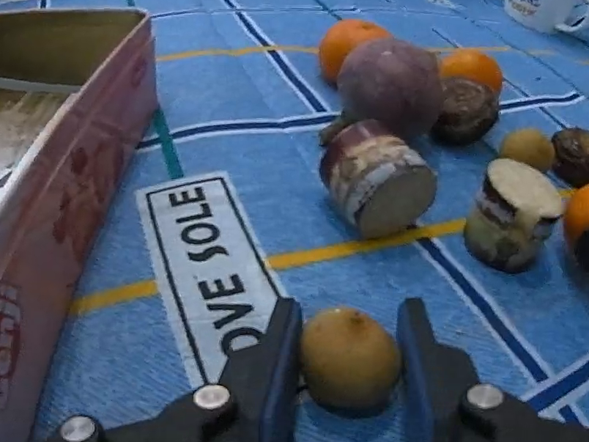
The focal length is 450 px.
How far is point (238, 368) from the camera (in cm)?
9.0
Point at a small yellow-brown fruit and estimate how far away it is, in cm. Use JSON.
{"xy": [352, 358], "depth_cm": 10.0}
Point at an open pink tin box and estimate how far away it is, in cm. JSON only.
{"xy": [1, 218], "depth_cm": 8.0}
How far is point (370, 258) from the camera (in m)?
0.154
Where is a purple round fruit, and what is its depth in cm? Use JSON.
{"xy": [389, 80], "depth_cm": 18.0}
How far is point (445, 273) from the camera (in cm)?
15.4
